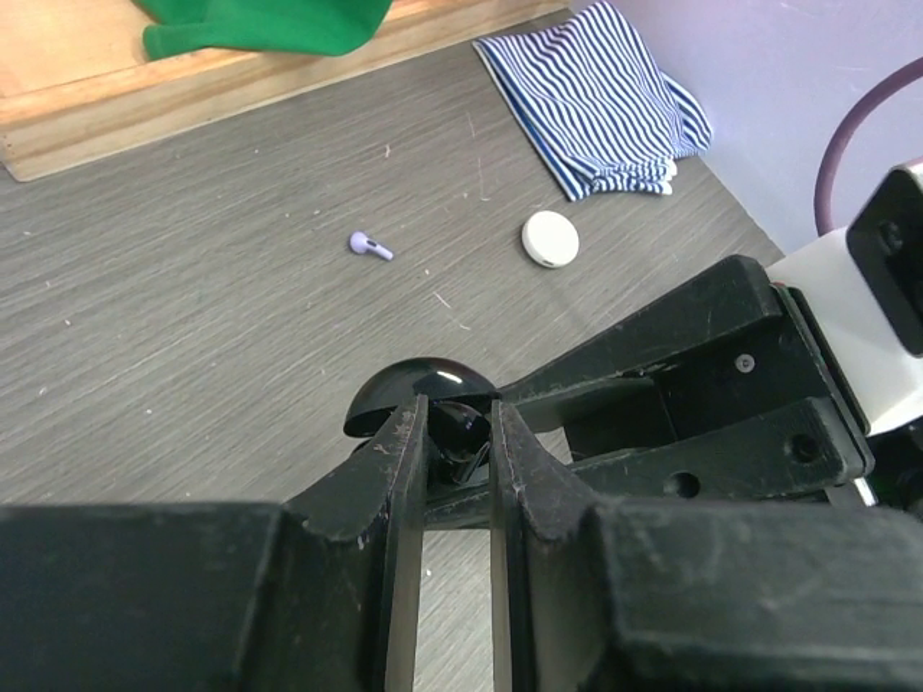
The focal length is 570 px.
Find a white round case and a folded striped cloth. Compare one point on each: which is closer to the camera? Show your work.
White round case: at (550, 240), depth: about 46.5 cm
Folded striped cloth: at (594, 92), depth: about 56.0 cm
Compare the depths: 46.5 < 56.0
Closer to the camera: white round case
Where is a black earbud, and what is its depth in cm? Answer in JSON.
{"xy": [462, 437], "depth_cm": 15.5}
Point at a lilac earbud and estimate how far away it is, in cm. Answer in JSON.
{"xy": [371, 245], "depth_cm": 40.4}
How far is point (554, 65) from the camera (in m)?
0.56
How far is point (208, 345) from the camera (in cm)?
34.6
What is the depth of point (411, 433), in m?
0.12
